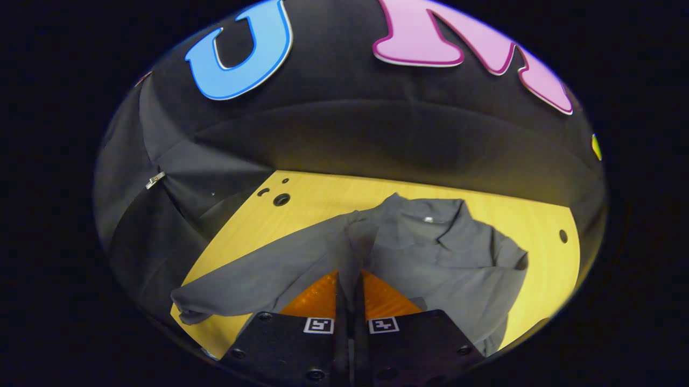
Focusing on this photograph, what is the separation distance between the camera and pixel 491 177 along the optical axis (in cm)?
29.0

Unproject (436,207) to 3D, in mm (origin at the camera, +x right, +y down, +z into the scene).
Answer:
(204, 24, 350)

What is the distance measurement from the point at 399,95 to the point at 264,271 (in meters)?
0.43

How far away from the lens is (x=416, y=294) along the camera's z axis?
0.23 meters

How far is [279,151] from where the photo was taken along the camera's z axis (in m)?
0.45

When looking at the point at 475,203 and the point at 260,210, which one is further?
the point at 260,210

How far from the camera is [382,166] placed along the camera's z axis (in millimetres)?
396

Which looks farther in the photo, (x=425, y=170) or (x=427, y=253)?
(x=425, y=170)

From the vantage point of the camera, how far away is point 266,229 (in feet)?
1.34

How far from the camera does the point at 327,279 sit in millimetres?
125

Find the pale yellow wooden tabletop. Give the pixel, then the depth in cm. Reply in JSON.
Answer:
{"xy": [323, 199], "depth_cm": 45.9}

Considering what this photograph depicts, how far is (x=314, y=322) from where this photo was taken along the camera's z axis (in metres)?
0.06

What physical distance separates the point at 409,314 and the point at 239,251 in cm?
42.9

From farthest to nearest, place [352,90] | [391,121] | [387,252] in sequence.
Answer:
[387,252] → [391,121] → [352,90]

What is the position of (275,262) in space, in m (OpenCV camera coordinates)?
(-0.142, 0.147, 0.309)

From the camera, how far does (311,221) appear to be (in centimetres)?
40.5

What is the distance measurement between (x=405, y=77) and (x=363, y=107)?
9.4 cm

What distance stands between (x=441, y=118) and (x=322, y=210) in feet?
1.14
